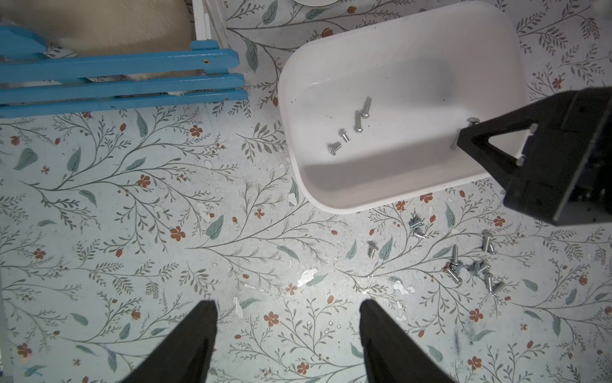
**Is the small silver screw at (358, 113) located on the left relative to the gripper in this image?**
no

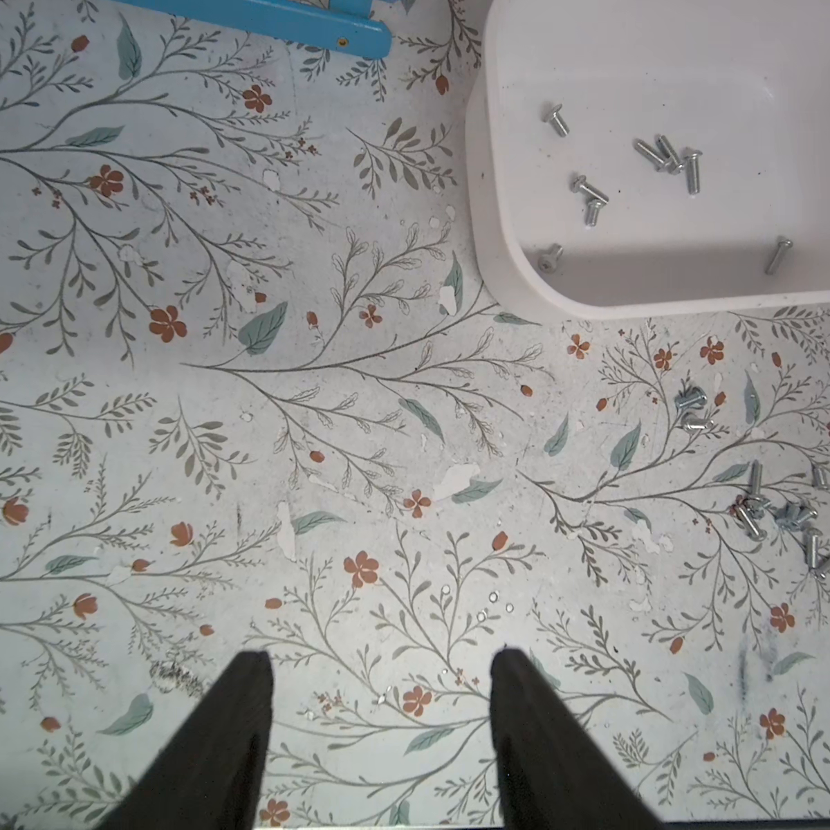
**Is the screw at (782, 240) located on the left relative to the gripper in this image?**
no

